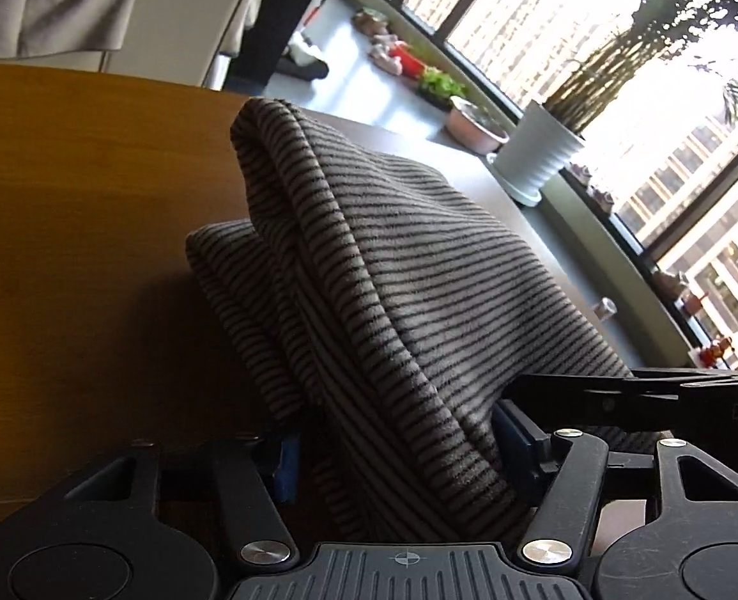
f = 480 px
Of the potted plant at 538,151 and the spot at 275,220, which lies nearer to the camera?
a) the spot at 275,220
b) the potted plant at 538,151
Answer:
a)
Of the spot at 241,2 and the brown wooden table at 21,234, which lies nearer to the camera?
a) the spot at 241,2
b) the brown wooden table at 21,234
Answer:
b)
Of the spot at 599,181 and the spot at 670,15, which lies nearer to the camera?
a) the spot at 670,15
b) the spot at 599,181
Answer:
a)
